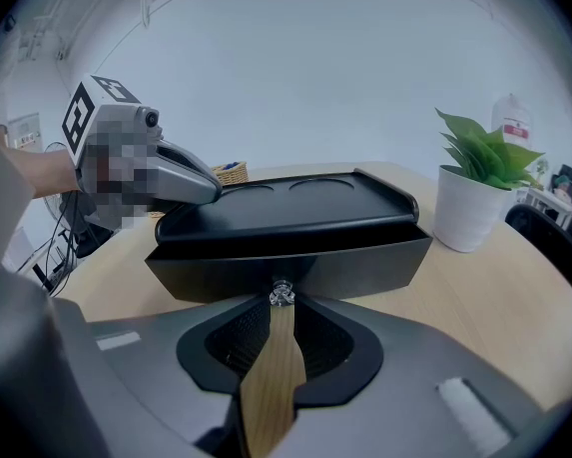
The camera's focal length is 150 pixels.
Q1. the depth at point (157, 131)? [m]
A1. 0.121

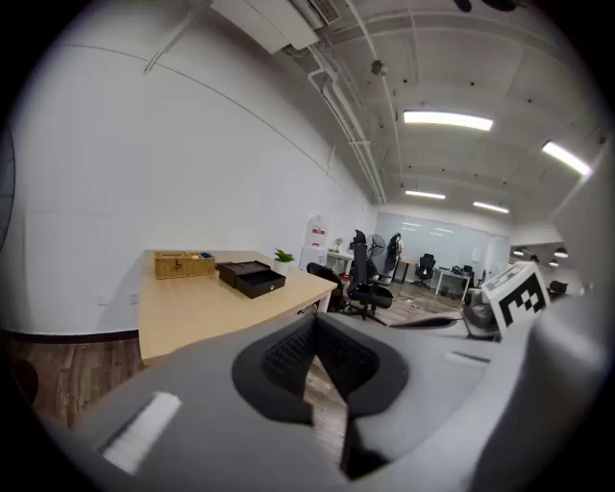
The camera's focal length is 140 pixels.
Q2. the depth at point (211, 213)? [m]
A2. 1.085

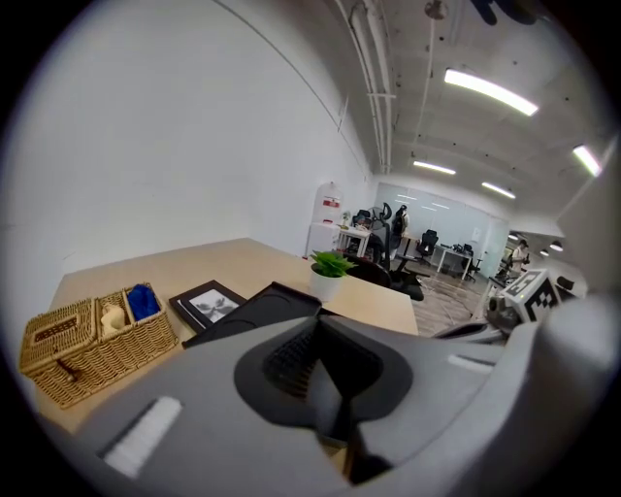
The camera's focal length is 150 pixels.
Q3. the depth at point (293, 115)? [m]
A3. 0.910

